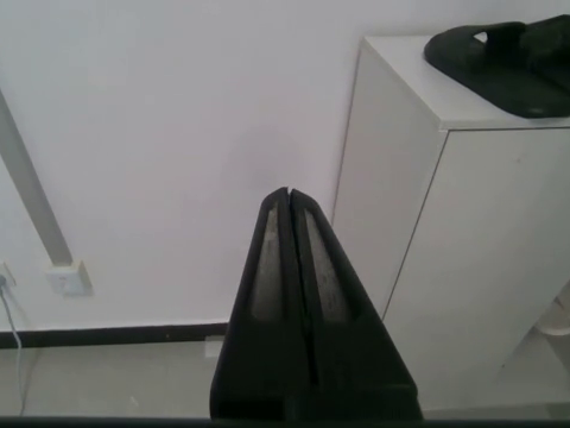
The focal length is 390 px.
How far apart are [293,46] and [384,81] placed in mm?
144

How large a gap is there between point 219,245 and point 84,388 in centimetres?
44.4

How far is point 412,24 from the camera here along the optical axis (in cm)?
52.5

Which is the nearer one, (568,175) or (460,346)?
(568,175)

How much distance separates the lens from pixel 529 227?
16.15 inches

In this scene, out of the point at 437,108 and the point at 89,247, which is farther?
the point at 89,247

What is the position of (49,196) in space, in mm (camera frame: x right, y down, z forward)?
(-386, -28, 604)

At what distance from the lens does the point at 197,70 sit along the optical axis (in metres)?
0.518

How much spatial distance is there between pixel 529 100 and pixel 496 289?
0.245 m

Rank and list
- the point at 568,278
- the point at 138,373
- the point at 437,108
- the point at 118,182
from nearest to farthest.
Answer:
1. the point at 437,108
2. the point at 568,278
3. the point at 118,182
4. the point at 138,373

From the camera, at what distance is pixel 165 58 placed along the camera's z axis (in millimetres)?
504

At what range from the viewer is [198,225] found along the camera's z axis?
0.678 meters

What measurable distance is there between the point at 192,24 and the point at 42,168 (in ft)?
1.061

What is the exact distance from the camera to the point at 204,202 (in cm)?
65.1

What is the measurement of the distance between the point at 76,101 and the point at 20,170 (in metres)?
0.146

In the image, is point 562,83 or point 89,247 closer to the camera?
point 562,83

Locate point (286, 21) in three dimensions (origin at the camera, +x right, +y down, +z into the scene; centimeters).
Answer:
(0.1, -24.7, 49.9)

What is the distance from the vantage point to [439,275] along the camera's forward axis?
44.0 centimetres

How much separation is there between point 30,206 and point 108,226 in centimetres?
12.5

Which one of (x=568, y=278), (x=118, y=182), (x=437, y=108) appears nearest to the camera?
(x=437, y=108)

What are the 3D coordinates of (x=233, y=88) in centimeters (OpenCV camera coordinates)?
(-7.4, -17.6, 54.1)

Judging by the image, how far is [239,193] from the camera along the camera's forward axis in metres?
0.647

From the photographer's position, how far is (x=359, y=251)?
0.569 m
